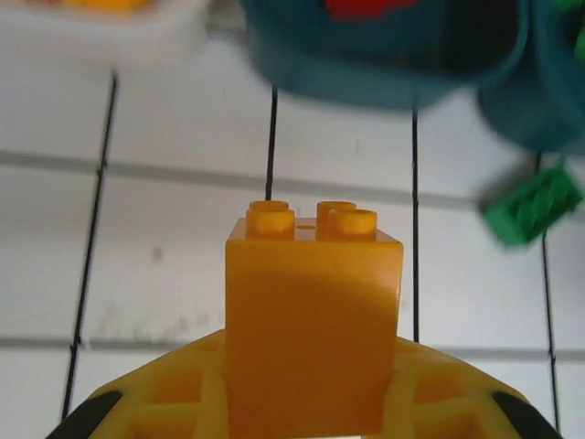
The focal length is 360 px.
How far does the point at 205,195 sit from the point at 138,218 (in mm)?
41

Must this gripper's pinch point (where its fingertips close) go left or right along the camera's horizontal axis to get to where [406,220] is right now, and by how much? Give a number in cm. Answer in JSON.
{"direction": "right", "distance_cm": 7.5}

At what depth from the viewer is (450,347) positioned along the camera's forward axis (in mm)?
231

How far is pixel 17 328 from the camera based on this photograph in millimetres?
191

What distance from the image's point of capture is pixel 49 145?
0.686 feet

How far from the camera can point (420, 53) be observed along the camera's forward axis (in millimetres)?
260

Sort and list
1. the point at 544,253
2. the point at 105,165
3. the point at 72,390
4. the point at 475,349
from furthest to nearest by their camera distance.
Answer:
the point at 544,253 > the point at 475,349 > the point at 105,165 > the point at 72,390

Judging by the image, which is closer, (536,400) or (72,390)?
(72,390)

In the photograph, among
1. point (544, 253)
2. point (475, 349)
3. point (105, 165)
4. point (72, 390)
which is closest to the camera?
point (72, 390)

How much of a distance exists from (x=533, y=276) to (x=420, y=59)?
173 mm

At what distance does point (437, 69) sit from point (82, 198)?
0.827ft

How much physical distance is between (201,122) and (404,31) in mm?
162

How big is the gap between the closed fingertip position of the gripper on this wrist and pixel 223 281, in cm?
12.7

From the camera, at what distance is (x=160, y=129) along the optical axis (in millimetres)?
222

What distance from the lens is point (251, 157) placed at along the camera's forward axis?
0.229m

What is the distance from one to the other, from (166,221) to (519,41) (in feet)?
0.731

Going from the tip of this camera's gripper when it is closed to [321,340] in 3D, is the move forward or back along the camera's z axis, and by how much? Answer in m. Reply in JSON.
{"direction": "back", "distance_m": 0.038}

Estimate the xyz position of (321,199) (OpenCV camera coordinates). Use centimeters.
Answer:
(2.0, -1.4, 23.2)

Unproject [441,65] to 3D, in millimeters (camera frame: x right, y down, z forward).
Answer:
(109, -113, 259)

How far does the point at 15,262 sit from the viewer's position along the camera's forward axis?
0.196 metres

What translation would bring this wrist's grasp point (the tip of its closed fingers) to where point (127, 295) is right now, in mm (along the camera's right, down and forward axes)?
(-94, 8, 110)

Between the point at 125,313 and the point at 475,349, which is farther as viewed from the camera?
the point at 475,349

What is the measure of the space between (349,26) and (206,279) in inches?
7.81

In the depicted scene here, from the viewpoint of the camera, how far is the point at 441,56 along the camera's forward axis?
0.854 ft

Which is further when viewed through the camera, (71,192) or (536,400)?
(536,400)

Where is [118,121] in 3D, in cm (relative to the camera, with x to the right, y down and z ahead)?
(-10.5, -6.1, 21.8)

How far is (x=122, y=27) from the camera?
0.162 meters
